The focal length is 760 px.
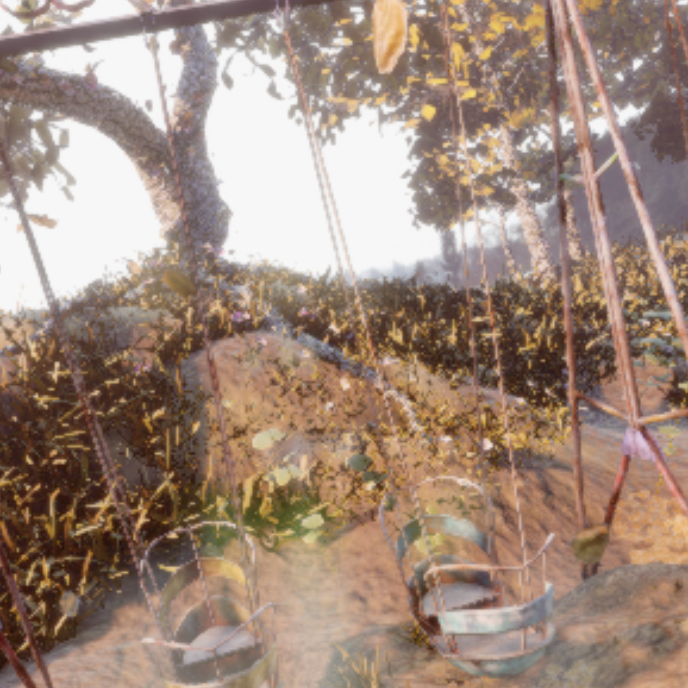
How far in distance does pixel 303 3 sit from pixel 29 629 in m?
6.27

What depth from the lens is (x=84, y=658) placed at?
898 centimetres

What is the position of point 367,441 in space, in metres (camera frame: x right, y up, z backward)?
(0.37, -1.75, -13.29)

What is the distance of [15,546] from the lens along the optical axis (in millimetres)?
10567

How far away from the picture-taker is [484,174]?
43466 millimetres

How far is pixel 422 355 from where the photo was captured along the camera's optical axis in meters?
15.0

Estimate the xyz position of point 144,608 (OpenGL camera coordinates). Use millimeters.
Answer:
(-2871, -3782, -10408)

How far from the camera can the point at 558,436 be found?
13124mm

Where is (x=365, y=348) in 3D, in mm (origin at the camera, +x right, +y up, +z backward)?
(367, -155, -15369)

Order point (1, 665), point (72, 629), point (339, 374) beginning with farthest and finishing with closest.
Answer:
point (339, 374) → point (72, 629) → point (1, 665)

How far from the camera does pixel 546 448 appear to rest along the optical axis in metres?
12.6

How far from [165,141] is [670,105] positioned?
32382 mm

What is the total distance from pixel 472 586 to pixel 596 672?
5.20 ft

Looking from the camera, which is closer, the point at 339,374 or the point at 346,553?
the point at 346,553

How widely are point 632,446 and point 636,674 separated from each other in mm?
2038

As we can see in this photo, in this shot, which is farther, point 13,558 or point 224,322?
point 224,322

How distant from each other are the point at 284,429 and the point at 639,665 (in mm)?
7727

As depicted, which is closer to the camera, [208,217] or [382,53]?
[382,53]

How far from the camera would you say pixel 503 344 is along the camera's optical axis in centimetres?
1857

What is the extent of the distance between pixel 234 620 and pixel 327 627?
167 cm

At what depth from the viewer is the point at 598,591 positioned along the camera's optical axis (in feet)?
27.3

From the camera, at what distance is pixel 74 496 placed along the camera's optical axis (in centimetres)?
1134

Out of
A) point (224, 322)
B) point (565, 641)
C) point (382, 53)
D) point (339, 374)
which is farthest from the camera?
point (224, 322)
